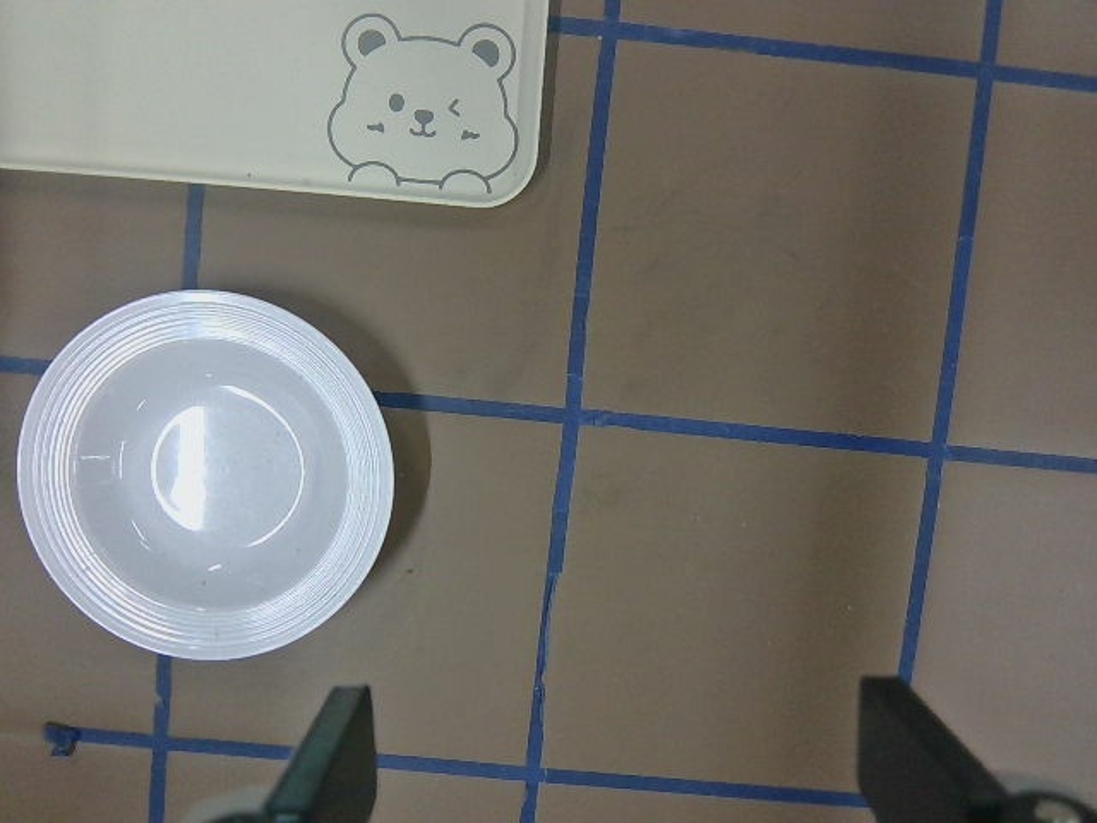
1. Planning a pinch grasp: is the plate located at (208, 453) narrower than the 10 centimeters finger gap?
no
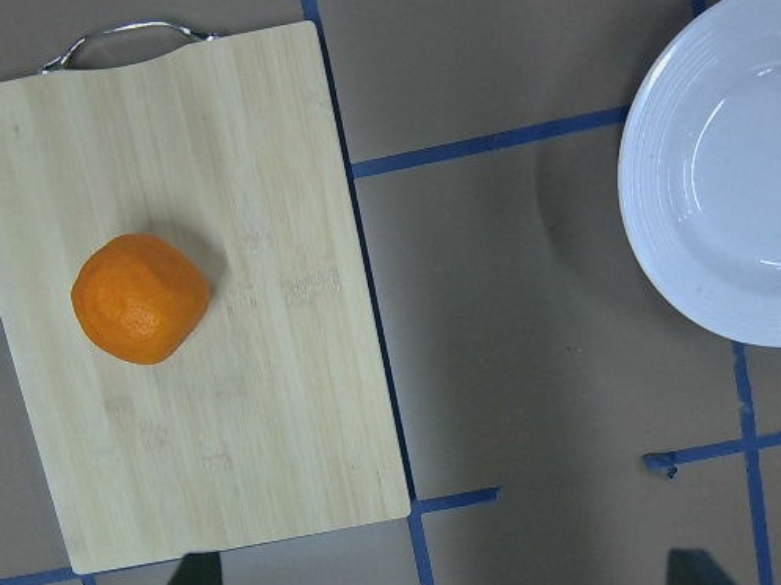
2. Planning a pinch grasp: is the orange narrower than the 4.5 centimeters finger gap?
no
